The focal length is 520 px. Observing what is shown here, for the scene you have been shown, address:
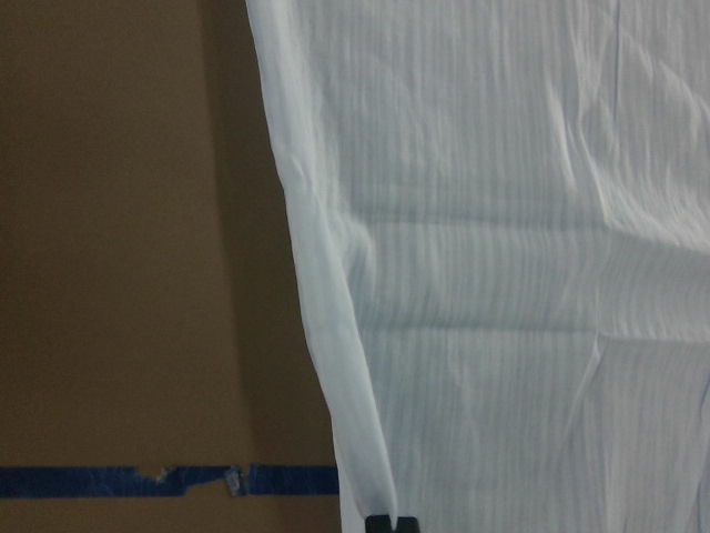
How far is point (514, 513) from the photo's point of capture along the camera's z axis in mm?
201

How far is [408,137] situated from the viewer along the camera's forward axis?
0.678 feet

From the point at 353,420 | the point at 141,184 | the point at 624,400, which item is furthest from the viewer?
the point at 624,400

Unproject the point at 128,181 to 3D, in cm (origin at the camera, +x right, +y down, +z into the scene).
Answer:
(-8.2, -3.2, 18.7)

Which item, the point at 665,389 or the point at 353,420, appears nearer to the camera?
the point at 353,420

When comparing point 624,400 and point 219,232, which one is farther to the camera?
point 624,400

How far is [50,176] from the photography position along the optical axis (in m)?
0.182

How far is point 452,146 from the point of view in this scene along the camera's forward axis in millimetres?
210

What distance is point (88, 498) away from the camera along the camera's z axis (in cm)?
17.4

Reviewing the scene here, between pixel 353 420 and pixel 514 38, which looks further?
pixel 514 38

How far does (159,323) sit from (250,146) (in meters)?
0.073

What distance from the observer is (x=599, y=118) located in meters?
0.223

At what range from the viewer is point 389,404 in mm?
195

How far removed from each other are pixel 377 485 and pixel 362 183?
0.357ft

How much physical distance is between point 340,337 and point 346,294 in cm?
1.8

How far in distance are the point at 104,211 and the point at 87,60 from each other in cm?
5.7

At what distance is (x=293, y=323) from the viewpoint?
192mm

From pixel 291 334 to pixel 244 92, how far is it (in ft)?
0.307

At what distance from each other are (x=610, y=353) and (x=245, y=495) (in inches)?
6.07

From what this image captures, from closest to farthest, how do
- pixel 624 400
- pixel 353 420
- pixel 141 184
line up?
1. pixel 353 420
2. pixel 141 184
3. pixel 624 400

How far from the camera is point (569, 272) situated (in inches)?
8.38

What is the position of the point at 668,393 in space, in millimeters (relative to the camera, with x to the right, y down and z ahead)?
(132, 52, 218)

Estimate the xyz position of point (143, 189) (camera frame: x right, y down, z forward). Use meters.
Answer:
(-0.077, -0.029, 0.187)
